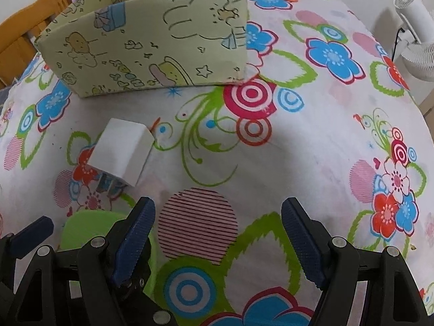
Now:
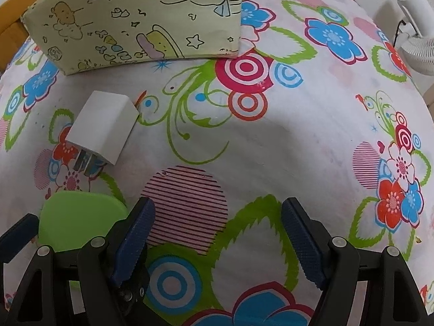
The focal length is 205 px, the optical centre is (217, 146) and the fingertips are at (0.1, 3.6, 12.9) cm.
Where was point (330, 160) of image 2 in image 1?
[329, 179]
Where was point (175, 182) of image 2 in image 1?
[190, 202]
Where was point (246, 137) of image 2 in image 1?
[252, 161]
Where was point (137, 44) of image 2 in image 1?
[149, 73]
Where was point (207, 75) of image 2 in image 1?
[216, 102]
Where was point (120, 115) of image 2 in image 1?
[138, 143]
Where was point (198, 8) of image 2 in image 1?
[207, 42]
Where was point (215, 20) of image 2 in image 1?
[223, 52]
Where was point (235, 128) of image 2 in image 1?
[242, 152]
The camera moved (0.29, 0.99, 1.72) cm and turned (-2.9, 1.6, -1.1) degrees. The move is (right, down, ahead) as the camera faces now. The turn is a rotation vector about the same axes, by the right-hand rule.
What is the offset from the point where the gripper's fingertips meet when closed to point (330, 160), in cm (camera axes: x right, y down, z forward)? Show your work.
In image 1: (329, 179)
Lens distortion: too large to triangulate
Estimated depth ≈ 13.0 cm
Right of the camera ≈ 8.0 cm
Down from the camera ≈ 1.0 cm
From the fingertips = (right, down, depth) - fingertips = (8.0, 1.0, 13.0) - (0.1, 3.6, 12.9) = (7.9, -2.6, 0.1) cm
Between the fingers? no
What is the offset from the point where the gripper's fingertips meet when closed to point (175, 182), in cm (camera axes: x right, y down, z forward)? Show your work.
In image 1: (190, 202)
Lens distortion: small
Corrected for the turn = (190, 202) rotated by (2.9, -1.6, 1.1) degrees = (184, 191)
Disparity in x = 184 - 175 = 9 px, too small to triangulate
Estimated depth ≈ 12.8 cm
Right of the camera = (x - centre x) × depth / focal length = (175 - 217) × 12.8 / 205 = -2.6 cm
Down from the camera = (y - centre y) × depth / focal length = (182 - 146) × 12.8 / 205 = 2.2 cm
From the fingertips = (right, down, depth) - fingertips = (-2.6, 2.2, 12.8) - (0.1, 3.6, 12.9) = (-2.7, -1.4, -0.1) cm
Between the fingers? maybe
